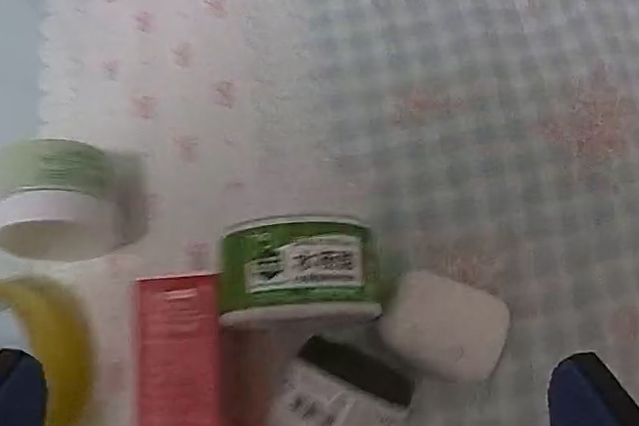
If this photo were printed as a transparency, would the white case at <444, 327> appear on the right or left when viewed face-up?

right

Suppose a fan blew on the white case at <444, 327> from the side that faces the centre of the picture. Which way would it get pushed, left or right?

right

